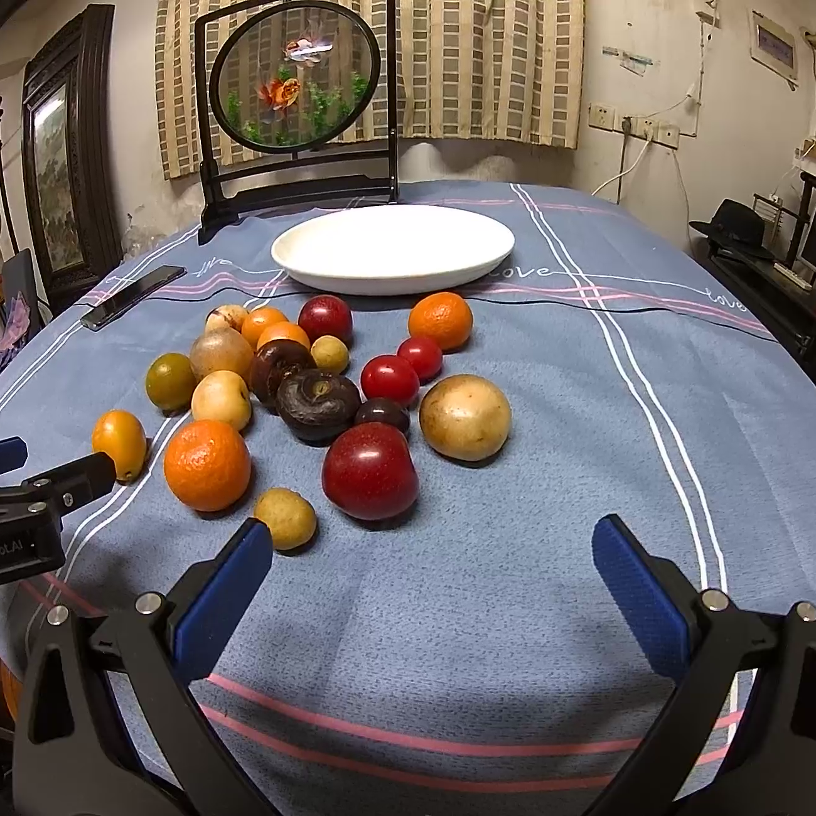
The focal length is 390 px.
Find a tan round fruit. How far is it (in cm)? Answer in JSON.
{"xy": [464, 416], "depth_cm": 18.0}
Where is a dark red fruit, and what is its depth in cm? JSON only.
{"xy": [370, 471], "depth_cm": 14.7}
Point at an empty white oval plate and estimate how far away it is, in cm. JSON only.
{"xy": [394, 249], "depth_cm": 41.2}
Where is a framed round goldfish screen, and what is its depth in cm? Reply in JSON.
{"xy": [295, 95], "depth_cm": 44.9}
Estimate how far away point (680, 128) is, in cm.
85.2
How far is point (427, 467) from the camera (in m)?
0.190
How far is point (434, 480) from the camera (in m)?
0.184
